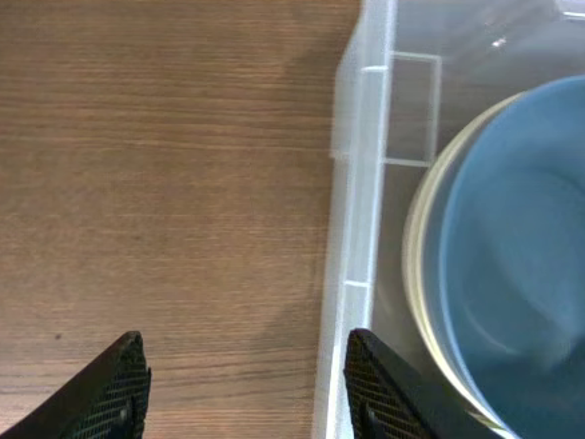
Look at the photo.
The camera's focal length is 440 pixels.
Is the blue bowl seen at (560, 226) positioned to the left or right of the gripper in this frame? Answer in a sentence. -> To grasp the blue bowl, the jaws have to slide right.
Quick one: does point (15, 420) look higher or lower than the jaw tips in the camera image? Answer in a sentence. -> Point (15, 420) is lower in the camera image.
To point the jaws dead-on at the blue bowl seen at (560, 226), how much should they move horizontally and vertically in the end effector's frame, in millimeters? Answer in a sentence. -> To line the gripper up with the blue bowl seen at (560, 226) in its own frame, it should move 199 millimeters right and 64 millimeters down.
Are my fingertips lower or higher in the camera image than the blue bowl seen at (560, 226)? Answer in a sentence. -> In the camera image, the fingertips appear lower than the blue bowl seen at (560, 226).
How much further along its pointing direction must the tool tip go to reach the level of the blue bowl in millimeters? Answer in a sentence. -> In the gripper's forward direction, the gap from the tips to the blue bowl measures 170 millimeters.
